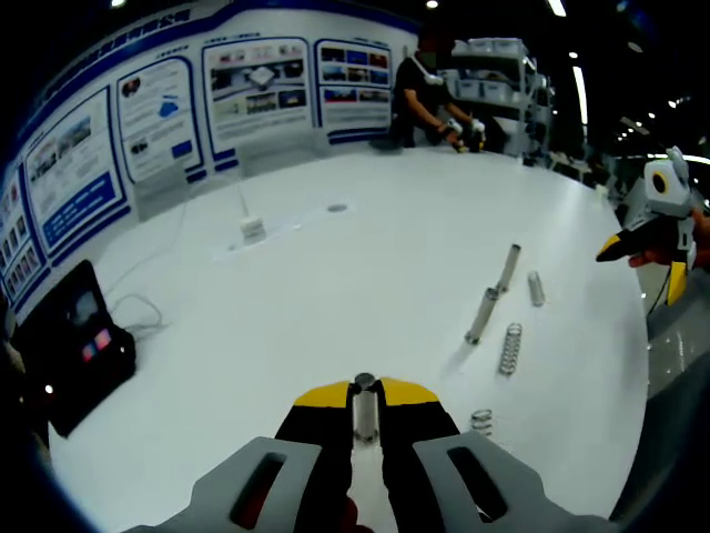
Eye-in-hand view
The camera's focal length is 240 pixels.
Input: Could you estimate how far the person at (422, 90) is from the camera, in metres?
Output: 1.036 m
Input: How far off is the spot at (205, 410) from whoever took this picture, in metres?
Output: 0.140 m
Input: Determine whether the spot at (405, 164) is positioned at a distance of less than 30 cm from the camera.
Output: nope
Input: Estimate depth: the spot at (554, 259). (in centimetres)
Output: 28.2 cm
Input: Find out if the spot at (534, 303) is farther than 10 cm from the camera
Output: yep
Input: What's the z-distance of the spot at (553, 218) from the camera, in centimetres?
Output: 41.5 cm
